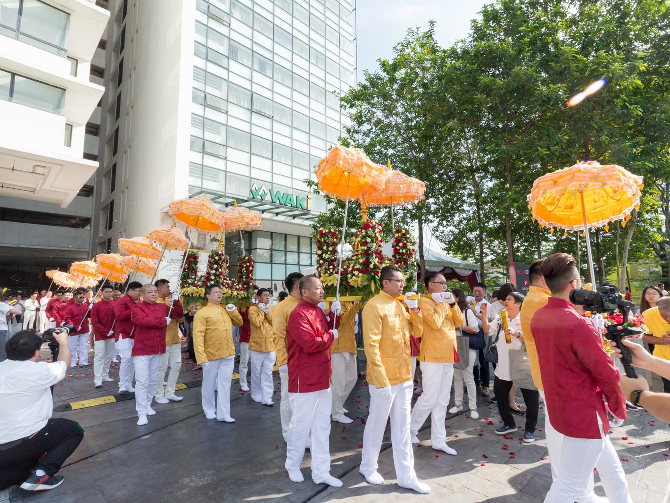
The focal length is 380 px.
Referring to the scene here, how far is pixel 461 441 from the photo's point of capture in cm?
479

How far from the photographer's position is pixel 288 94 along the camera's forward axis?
25354mm

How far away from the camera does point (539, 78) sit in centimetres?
906

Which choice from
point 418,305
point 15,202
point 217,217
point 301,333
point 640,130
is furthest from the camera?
point 15,202

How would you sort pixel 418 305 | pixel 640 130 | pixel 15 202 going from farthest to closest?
pixel 15 202 → pixel 640 130 → pixel 418 305

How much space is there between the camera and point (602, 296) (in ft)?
8.27

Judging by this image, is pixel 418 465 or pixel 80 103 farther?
pixel 80 103

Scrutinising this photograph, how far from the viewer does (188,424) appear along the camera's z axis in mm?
5760

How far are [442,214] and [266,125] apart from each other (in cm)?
1450

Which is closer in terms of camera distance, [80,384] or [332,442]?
[332,442]

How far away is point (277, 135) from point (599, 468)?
23.9m

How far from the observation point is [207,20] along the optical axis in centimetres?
2190

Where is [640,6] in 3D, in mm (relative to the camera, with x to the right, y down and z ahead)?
(7891, -6329, 9474)

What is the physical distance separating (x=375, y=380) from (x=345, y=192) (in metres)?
3.20

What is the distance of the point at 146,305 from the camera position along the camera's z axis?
256 inches

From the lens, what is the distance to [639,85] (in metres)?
9.07

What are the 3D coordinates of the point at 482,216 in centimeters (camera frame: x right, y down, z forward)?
(478, -113, 1206)

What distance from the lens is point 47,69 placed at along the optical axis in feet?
44.1

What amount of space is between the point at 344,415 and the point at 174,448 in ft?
7.92

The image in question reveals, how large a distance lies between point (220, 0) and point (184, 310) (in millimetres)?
21873

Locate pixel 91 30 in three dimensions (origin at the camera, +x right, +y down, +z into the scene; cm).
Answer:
(-942, -856, 1513)

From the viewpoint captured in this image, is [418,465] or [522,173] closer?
[418,465]

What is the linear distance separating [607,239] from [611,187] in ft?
45.9
